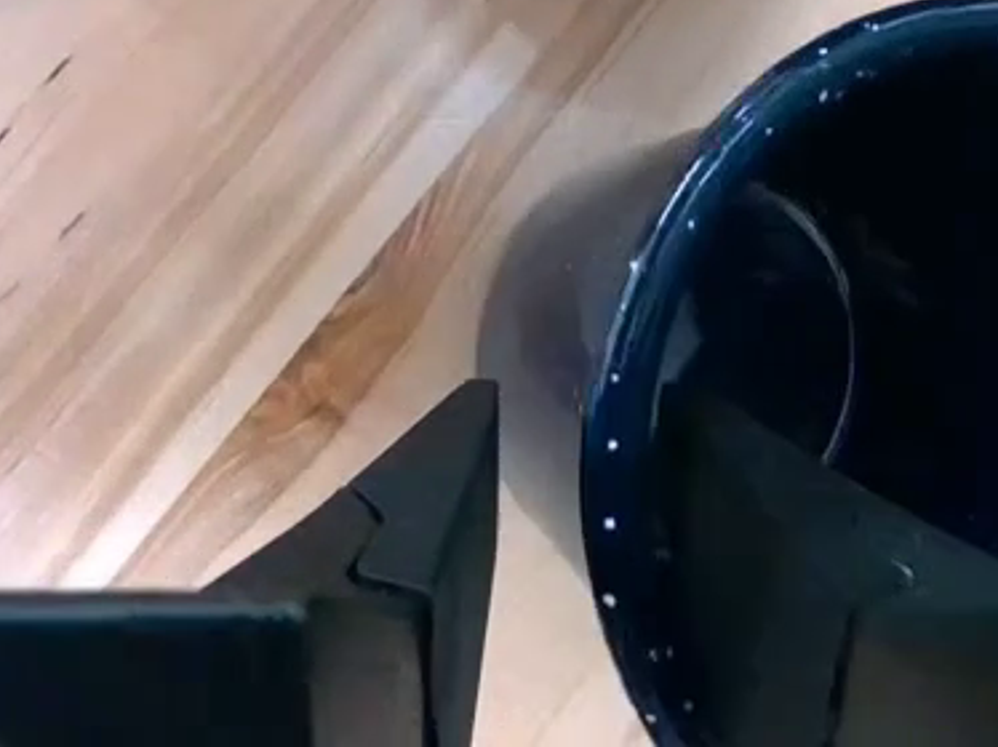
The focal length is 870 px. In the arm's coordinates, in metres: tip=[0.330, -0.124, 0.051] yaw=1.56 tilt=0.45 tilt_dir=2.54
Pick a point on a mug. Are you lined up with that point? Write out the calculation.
Mug: at (775, 521)
Spot straight below the gripper: (472, 371)
Offset right in the image: about 0.001 m
Offset up in the image: about -0.001 m
Image right, in the arm's axes = (cos(yaw), sin(yaw)) = (cos(1.56), sin(1.56)) = (0.011, 1.000)
Image up, in the arm's axes = (-sin(yaw), cos(yaw)) = (-1.000, 0.011)
Move = offset right * image right + offset up * image up = 0.001 * (0.011, 1.000) + (-0.001) * (-1.000, 0.011) = (0.001, 0.001) m
Target = tip + move = (0.330, -0.124) + (0.001, 0.001) = (0.331, -0.123) m
Distance to move = sqrt(0.001^2 + 0.001^2) = 0.001 m
Lined up (within 0.02 m)? 0.001 < 0.02, so yes
